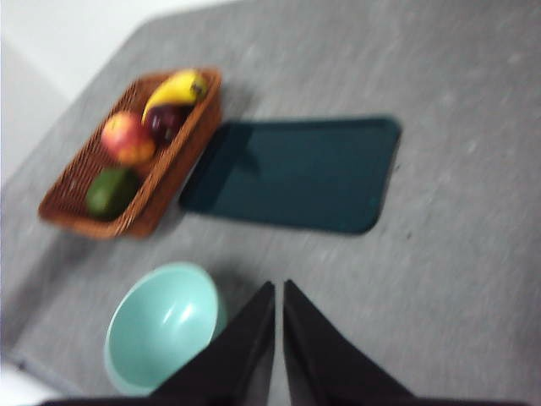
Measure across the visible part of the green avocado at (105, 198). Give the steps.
Real span ~ 7.7 cm
Edge pixels: (94, 216), (126, 168)
Apparent span = sqrt((126 - 94)**2 + (216 - 168)**2) = 58 px
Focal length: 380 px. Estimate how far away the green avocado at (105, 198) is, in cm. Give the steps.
Depth = focal length * real span / apparent span = 380 * 7.7 / 58 = 50.4 cm
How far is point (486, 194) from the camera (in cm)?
35.6
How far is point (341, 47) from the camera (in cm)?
56.7
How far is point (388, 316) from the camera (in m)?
0.330
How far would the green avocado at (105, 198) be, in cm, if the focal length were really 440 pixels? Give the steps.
Depth = focal length * real span / apparent span = 440 * 7.7 / 58 = 58.4 cm
